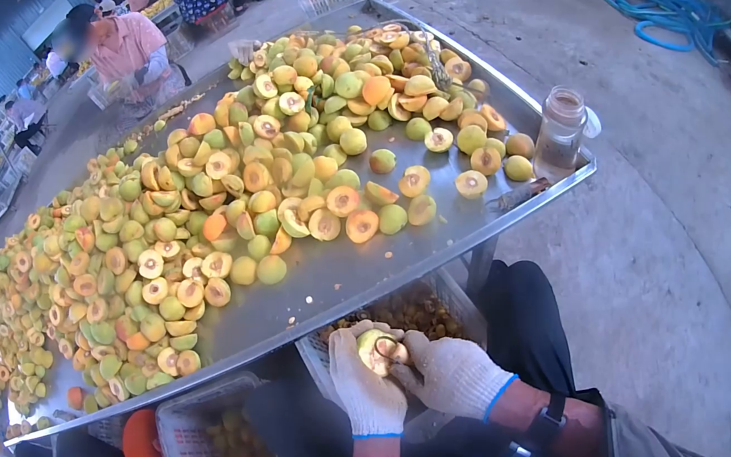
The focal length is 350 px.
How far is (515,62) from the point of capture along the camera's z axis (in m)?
1.519

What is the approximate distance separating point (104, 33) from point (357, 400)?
2.007 metres

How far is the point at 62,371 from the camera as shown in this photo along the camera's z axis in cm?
72.0

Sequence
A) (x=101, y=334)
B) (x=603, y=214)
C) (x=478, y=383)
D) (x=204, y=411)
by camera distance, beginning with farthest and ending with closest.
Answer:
(x=603, y=214) > (x=204, y=411) > (x=101, y=334) > (x=478, y=383)

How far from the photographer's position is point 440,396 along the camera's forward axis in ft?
1.155

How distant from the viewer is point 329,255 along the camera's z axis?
2.282 feet

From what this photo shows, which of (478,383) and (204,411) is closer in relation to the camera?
(478,383)

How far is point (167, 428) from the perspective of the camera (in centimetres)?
68.8

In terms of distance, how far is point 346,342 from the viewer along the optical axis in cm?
38.9

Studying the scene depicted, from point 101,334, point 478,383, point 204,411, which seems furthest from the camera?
point 204,411

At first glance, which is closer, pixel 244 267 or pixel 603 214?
pixel 244 267

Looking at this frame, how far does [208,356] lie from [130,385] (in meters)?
0.198

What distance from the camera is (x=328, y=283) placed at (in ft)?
2.136

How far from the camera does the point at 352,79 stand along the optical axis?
0.775 m

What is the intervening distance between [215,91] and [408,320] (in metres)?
1.127

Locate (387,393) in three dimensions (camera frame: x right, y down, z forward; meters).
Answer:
(0.028, 0.190, 0.366)

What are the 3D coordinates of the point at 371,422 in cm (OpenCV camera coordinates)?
(0.9, 21.7, 34.2)

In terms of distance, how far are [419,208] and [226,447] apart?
0.880 meters

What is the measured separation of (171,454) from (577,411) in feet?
2.966

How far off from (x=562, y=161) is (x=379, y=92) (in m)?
0.443

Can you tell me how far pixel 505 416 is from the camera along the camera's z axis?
31.5 cm

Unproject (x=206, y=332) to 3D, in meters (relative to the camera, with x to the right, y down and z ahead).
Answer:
(-0.351, 0.231, 0.682)
